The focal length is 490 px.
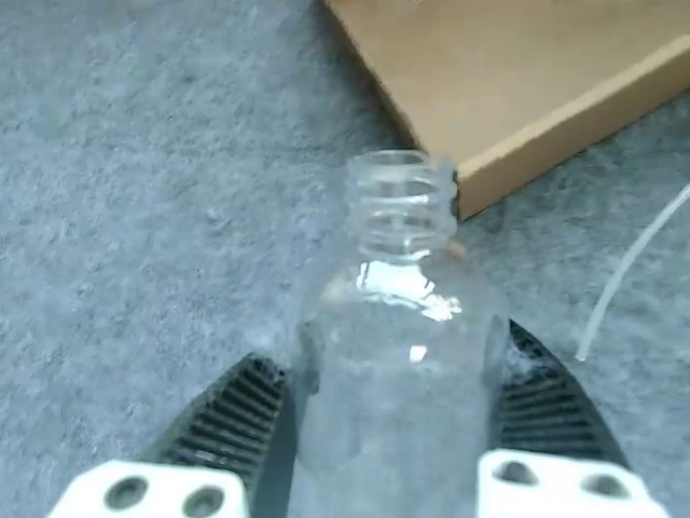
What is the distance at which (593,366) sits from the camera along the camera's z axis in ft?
0.55

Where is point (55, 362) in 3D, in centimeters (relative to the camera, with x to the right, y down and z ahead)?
(-13.7, 5.0, 23.3)

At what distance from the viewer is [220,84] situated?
0.25 metres

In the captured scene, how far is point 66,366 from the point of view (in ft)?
0.76

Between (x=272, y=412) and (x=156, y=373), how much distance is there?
0.439 ft

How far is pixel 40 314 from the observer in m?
0.24

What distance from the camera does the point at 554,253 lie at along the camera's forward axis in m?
0.18

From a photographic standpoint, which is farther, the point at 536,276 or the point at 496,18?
the point at 496,18

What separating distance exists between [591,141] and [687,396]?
0.09m

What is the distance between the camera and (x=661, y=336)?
165 mm

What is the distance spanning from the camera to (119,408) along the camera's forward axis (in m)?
0.22

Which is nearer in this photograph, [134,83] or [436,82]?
[436,82]

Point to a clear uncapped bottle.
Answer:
(402, 270)

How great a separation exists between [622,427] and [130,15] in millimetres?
320

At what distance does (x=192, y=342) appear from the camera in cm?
21.4

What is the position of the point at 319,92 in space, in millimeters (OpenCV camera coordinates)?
(-12, -79, 233)

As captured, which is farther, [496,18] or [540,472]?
[496,18]
